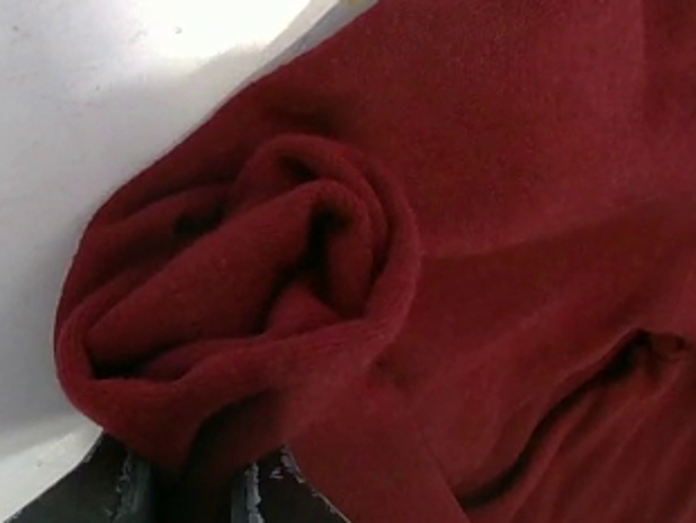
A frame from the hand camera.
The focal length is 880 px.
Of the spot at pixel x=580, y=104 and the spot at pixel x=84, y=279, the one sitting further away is the spot at pixel x=580, y=104.
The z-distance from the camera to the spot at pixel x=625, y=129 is 17 cm.
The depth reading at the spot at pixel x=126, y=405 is 12 cm.
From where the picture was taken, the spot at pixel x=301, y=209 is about 13 cm away.
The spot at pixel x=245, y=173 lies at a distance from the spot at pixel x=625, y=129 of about 7 cm.
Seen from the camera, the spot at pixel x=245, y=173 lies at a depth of 14 cm.
